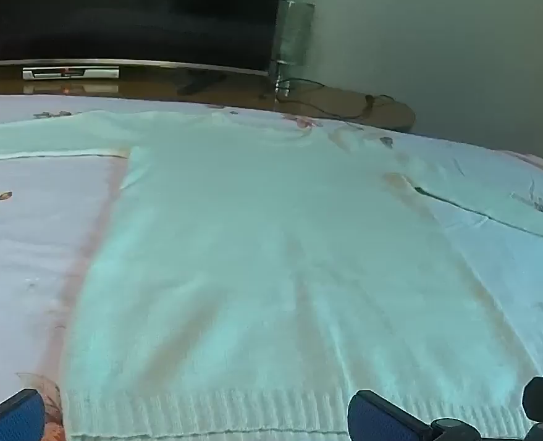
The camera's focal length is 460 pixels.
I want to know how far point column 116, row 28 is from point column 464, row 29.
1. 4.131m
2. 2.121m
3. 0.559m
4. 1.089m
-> 4. 1.089m
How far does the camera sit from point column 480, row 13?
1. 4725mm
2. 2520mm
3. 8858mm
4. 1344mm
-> 4. 1344mm
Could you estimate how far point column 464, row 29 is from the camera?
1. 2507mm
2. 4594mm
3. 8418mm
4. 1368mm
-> 4. 1368mm
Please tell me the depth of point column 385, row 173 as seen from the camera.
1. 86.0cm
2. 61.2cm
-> 2. 61.2cm
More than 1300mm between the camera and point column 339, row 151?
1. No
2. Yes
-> 1. No
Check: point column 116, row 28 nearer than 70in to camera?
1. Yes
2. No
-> 1. Yes
